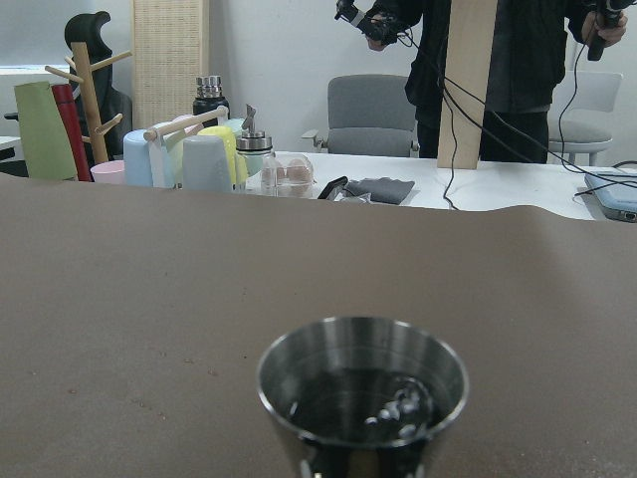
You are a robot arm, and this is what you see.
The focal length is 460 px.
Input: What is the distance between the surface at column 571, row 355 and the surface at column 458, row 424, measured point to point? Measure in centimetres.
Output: 11 centimetres
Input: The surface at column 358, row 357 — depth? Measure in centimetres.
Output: 20 centimetres
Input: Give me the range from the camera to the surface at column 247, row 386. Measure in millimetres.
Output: 276 millimetres
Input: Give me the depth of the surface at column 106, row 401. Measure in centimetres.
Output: 27 centimetres
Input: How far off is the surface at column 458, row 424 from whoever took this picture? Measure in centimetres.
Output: 25 centimetres
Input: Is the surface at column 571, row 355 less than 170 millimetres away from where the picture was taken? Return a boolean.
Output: false
